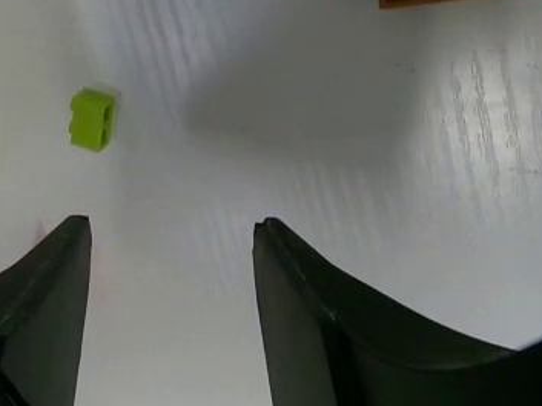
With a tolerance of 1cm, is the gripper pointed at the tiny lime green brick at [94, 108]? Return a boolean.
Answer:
False
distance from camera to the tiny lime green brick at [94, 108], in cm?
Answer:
17.8cm from the camera.
